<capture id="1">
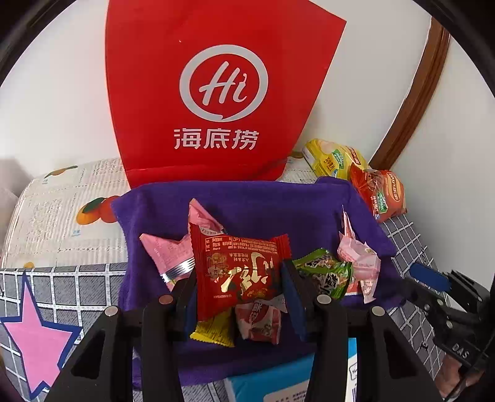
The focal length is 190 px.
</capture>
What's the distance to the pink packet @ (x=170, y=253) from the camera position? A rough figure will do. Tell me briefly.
About 15 centimeters from the camera.
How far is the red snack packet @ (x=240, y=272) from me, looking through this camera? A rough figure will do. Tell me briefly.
It's roughly 10 centimeters from the lens.
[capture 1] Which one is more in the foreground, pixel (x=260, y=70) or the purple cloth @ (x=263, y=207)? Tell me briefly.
That would be pixel (x=260, y=70).
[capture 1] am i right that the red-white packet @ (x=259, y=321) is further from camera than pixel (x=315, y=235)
No.
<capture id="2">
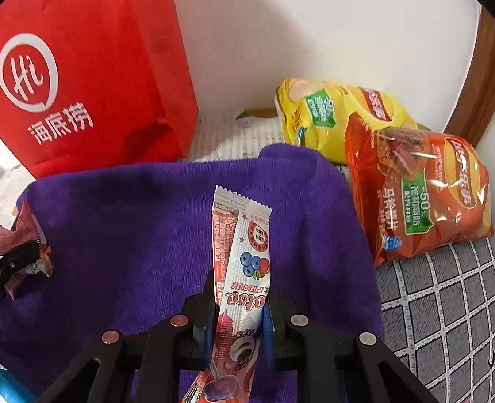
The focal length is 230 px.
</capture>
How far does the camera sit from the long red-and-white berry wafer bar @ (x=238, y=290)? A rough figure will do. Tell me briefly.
Estimated at 9 centimeters.
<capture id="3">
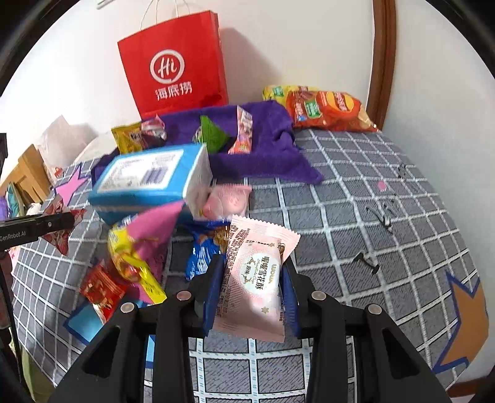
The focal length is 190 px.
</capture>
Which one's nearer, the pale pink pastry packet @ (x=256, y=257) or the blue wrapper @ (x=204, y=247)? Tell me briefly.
I'd say the pale pink pastry packet.
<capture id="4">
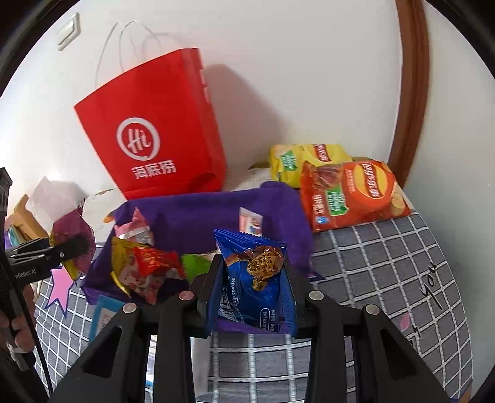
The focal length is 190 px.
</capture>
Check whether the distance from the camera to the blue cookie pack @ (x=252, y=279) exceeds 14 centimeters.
No.
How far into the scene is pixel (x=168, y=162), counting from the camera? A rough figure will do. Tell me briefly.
Its depth is about 30 centimeters.
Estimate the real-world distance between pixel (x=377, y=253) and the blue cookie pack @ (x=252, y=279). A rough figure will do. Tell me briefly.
That's roughly 23 centimeters.
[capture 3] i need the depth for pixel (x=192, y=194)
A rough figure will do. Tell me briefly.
18 centimeters, roughly.
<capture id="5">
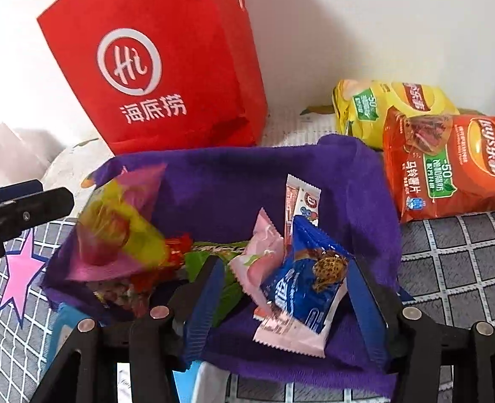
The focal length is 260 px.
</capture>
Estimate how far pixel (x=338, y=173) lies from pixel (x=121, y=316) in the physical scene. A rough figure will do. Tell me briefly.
Roughly 25 centimeters in a straight line.
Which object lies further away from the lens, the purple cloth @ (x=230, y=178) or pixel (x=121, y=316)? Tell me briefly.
The purple cloth @ (x=230, y=178).
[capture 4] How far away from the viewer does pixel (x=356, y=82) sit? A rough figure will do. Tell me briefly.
Roughly 30 centimeters.
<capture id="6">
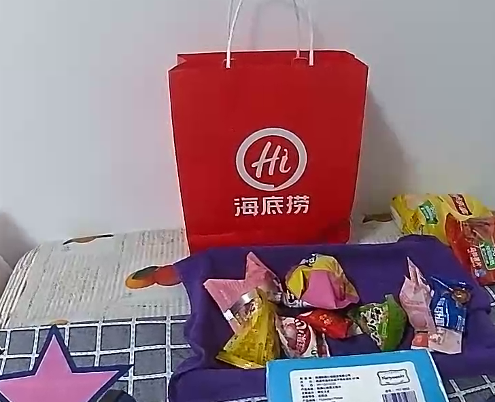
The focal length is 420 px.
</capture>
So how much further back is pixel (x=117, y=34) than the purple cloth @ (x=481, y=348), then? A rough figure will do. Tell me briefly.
Pixel (x=117, y=34) is farther by 15 centimeters.
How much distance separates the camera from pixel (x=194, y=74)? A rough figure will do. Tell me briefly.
Approximately 45 centimeters.
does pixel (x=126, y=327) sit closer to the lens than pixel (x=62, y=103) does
Yes.
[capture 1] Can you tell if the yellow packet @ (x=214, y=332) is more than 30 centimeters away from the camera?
No.
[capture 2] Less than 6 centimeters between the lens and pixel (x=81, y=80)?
No.
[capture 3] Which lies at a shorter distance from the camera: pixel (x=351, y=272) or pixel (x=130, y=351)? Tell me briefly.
Going with pixel (x=130, y=351).
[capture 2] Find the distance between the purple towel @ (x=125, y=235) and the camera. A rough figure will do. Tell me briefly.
17 centimeters from the camera.
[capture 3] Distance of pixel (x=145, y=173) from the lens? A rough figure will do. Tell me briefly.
Somewhere near 19 centimeters.
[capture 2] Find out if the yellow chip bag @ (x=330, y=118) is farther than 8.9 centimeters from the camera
Yes.
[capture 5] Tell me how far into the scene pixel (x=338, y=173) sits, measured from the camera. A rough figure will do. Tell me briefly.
I'd say 24 centimeters.
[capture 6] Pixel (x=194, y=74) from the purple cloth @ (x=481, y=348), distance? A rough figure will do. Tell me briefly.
Around 43 centimeters, point to point.
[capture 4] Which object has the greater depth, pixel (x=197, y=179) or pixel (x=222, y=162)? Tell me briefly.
It's pixel (x=222, y=162).
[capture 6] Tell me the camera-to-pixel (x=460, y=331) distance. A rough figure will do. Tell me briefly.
That's 41 centimeters.
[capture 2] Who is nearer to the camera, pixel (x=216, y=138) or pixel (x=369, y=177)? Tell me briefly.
It looks like pixel (x=369, y=177) is nearer.
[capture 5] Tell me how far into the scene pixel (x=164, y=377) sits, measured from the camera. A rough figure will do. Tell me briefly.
Depth: 5 centimeters.
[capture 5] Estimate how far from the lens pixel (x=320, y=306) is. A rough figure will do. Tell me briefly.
About 15 centimeters.
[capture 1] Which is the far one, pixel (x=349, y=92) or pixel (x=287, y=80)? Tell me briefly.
My answer is pixel (x=349, y=92).
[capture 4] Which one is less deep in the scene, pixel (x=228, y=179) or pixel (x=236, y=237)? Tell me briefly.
Should be pixel (x=236, y=237).
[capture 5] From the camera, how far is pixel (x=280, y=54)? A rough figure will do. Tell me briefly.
About 32 centimeters.
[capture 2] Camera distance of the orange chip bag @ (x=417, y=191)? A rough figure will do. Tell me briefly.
Maybe 13 centimeters.
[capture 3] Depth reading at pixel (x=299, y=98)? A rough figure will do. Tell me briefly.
33 centimeters from the camera.
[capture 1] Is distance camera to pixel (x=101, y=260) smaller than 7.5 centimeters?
No.
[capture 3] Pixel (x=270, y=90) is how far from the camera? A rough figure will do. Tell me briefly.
40 centimeters or so.
